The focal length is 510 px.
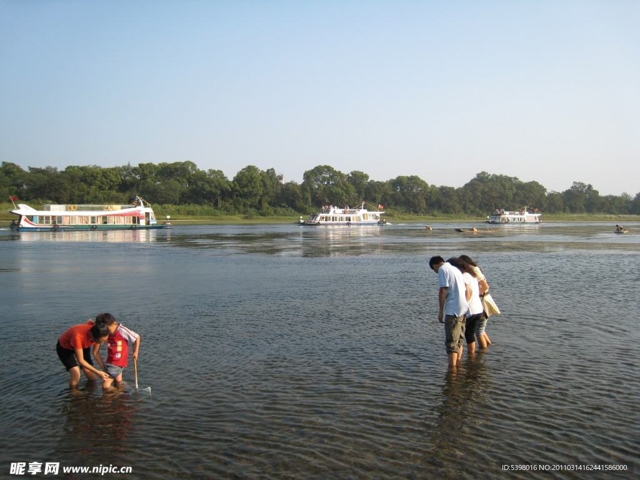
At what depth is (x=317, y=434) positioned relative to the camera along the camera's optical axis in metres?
7.01

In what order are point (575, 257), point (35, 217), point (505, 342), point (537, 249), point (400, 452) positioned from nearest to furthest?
point (400, 452)
point (505, 342)
point (575, 257)
point (537, 249)
point (35, 217)

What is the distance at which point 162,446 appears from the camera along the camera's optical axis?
668 centimetres

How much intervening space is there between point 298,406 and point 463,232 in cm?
6911

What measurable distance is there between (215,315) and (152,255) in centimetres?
2133

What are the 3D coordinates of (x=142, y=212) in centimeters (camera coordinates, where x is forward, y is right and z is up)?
(7394, -2563, 392)

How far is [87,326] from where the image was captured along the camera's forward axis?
830cm

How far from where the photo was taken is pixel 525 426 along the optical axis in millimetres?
7152

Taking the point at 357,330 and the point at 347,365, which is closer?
the point at 347,365

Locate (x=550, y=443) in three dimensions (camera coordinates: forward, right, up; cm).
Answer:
(666, 300, -264)

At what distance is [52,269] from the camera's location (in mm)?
26250

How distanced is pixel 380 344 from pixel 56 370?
21.5 feet

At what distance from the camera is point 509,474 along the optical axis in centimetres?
601

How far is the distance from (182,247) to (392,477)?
38410 mm

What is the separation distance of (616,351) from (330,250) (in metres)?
30.7

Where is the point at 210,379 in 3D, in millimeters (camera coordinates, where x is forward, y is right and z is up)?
(9195, -1955, -2492)

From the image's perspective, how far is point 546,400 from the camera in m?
8.05

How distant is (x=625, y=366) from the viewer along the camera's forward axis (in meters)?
9.59

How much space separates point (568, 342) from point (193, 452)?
854 cm

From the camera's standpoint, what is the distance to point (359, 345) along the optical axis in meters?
11.3

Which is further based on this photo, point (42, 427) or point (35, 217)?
point (35, 217)

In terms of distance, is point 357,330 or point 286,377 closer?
point 286,377

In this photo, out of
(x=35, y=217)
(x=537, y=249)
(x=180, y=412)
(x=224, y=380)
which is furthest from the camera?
(x=35, y=217)
